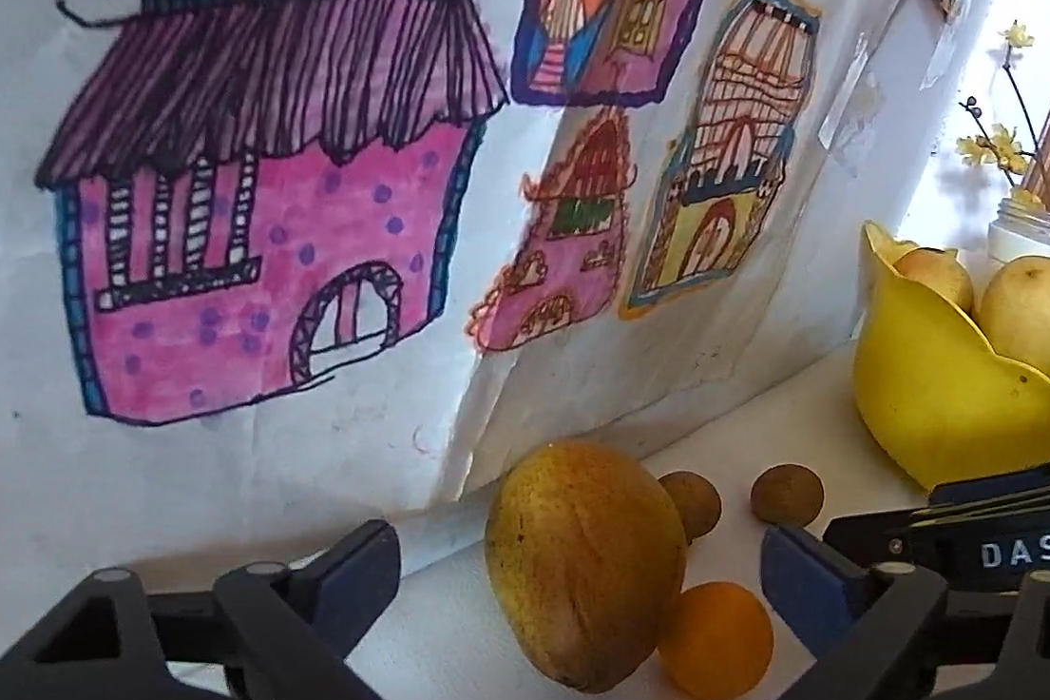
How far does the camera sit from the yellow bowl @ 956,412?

about 11.5 in

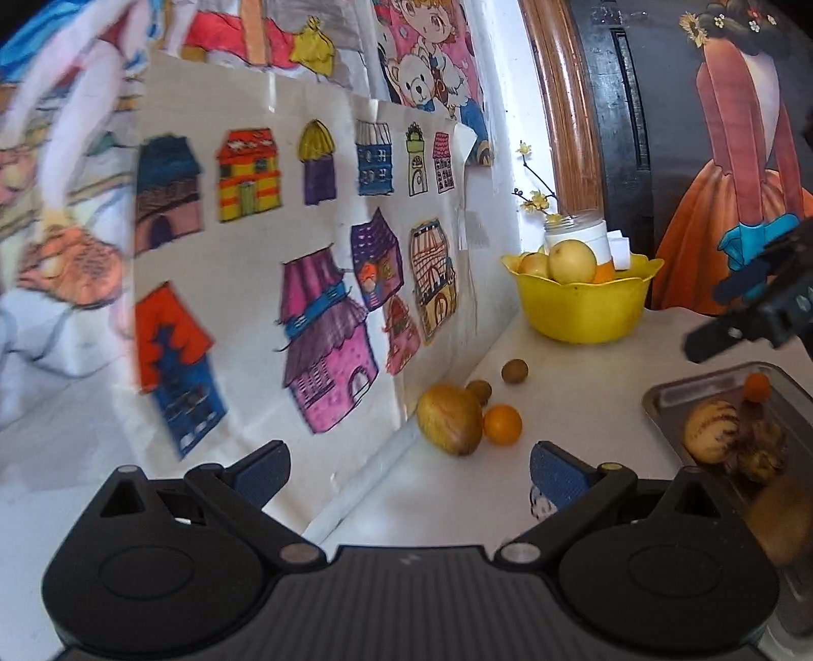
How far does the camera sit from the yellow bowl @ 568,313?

about 16.2 in

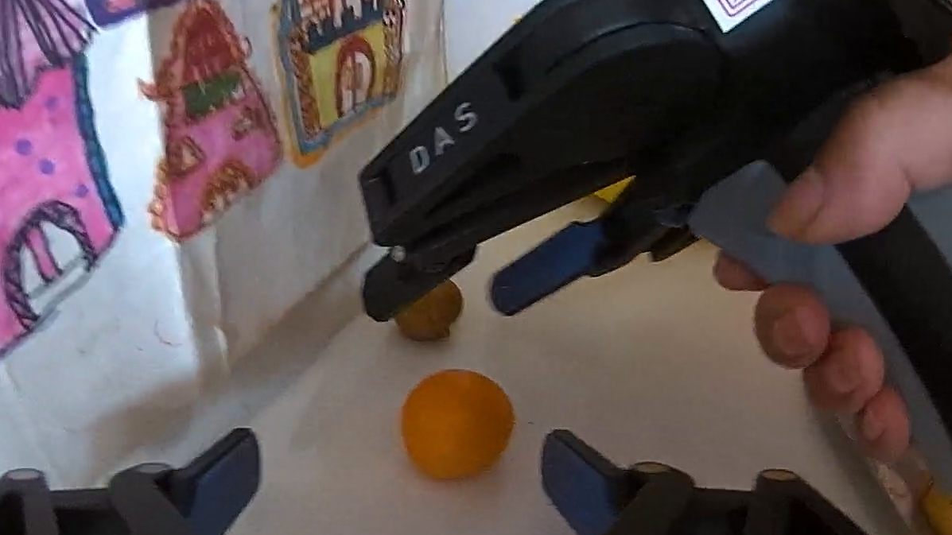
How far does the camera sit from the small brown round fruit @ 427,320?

about 8.9 in

